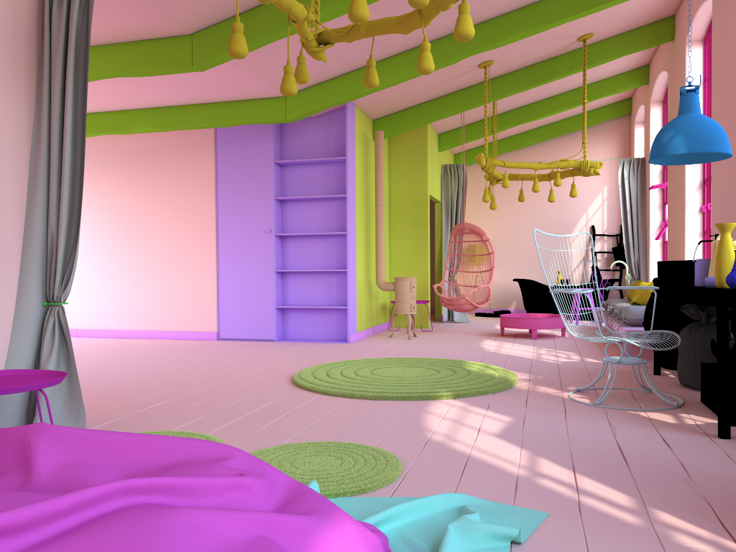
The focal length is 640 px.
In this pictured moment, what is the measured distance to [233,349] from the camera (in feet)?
24.7

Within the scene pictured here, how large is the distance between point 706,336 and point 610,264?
25.6 ft

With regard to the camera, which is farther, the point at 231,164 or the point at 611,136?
the point at 611,136

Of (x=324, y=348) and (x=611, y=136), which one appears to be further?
(x=611, y=136)

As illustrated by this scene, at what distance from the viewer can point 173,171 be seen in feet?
28.3

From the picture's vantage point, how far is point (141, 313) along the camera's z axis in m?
8.82

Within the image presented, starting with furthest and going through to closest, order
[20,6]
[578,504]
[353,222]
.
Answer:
[353,222]
[20,6]
[578,504]

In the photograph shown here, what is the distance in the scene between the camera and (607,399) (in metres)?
4.52

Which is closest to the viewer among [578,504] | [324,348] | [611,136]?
[578,504]

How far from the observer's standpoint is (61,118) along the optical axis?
3.69 m

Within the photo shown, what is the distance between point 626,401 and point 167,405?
10.5 feet

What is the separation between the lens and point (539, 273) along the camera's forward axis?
12.7 metres

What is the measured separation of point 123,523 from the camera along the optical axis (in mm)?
1387

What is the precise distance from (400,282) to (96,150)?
4.66m

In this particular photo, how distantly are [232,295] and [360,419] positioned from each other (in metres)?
4.80

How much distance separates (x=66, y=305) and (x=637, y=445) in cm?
817

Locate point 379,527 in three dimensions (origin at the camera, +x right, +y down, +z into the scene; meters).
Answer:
(0.04, 0.87, 2.27)

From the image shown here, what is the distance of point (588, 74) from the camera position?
9.70 meters

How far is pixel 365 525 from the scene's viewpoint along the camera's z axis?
210 cm

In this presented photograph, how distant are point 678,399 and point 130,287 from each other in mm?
7053

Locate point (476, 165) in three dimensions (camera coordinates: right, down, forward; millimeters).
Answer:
(2211, -2389, 12941)

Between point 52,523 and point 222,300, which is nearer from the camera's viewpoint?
point 52,523

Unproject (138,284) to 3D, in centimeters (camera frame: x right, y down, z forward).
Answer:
(-318, 1, 883)
